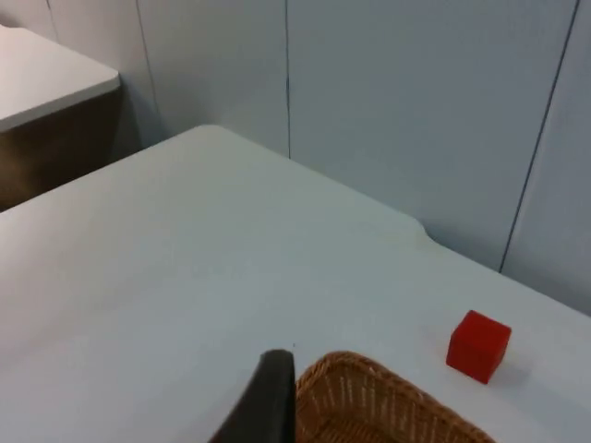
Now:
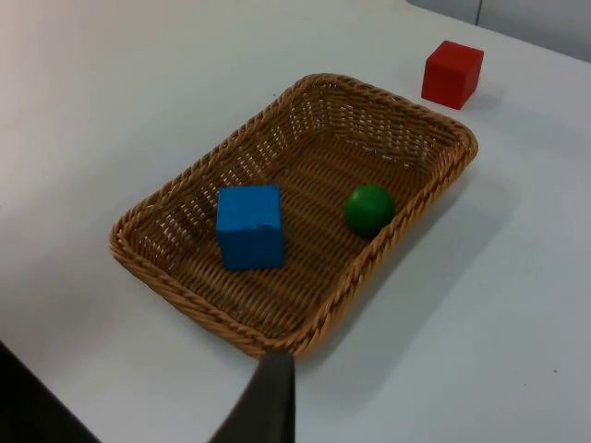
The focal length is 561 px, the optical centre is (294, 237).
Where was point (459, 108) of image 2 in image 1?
[486, 382]
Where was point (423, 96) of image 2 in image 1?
[447, 363]
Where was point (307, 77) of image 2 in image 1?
[328, 357]
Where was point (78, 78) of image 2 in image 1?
[101, 309]
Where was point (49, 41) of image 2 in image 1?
[79, 259]
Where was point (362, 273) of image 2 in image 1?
out of view
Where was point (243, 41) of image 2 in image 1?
[268, 273]
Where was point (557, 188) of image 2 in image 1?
out of view
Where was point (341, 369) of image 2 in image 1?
out of view
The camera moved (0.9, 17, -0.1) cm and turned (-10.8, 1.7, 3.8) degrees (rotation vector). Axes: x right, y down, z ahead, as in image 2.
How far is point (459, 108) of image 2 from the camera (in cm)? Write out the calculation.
Match in image 1: (486, 382)
Lens distortion: small
Without the rotation = (486, 382) rotated by (10.8, -1.7, -3.8) degrees = (468, 261)
Disparity in y = 261 - 108 = 153 px
Pixels from centre = 261 - 237 = 24 px
Depth = (focal length * move down - pixels from centre * move ahead) / disparity = (561 * 17 - 24 * (-0.1)) / 153 = (9537 - (-2.4)) / 153 = 9539.4 / 153 = 62.3 cm
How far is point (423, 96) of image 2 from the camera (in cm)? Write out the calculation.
Match in image 1: (447, 363)
Lens distortion: small
Without the rotation = (447, 363) rotated by (10.8, -1.7, -3.8) degrees = (430, 245)
Disparity in y = 245 - 96 = 149 px
Pixels from centre = 245 - 237 = 8 px
Depth = (focal length * move down - pixels from centre * move ahead) / disparity = (561 * 17 - 8 * (-0.1)) / 149 = (9537 - (-0.8)) / 149 = 9537.8 / 149 = 64.0 cm
